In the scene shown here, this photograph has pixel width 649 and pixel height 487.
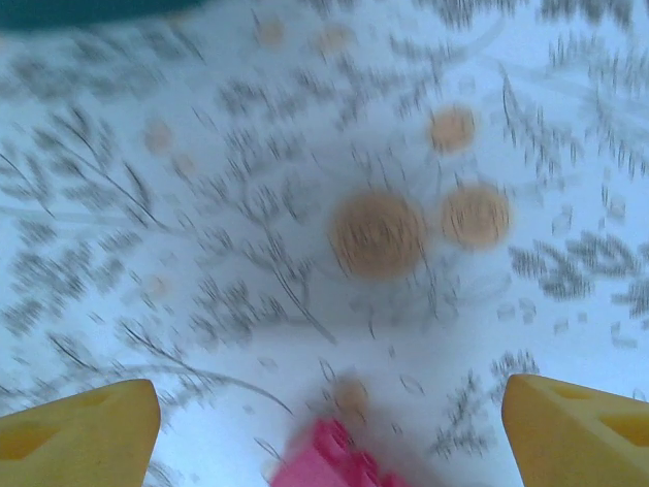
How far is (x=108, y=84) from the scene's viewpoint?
0.611 feet

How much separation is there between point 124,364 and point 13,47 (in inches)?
6.34

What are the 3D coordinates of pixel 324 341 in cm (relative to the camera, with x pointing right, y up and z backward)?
(0.0, -3.9, -16.3)

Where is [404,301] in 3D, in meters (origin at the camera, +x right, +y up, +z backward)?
(0.032, -0.024, -0.163)

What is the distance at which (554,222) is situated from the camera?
162 mm

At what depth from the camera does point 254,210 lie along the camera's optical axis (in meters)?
0.17

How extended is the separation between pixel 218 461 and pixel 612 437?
143 millimetres

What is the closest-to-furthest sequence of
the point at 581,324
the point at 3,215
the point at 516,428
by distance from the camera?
the point at 516,428
the point at 581,324
the point at 3,215

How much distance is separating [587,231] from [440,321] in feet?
0.23

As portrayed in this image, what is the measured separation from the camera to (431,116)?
0.17 metres

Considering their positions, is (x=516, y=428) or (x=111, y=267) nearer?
(x=516, y=428)

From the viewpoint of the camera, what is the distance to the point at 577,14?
0.568 feet

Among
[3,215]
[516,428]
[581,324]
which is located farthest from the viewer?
[3,215]

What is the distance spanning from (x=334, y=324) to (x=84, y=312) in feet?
0.35

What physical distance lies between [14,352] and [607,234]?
0.829 ft

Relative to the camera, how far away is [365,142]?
0.567 feet

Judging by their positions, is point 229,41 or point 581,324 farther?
point 229,41

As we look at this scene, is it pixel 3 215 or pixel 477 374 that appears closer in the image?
pixel 477 374

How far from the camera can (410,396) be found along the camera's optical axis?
0.516ft

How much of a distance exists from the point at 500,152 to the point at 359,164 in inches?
2.33

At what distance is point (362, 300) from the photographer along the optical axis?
0.538 feet

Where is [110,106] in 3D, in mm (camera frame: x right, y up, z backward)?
(-98, 63, -185)

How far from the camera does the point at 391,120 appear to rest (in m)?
0.17
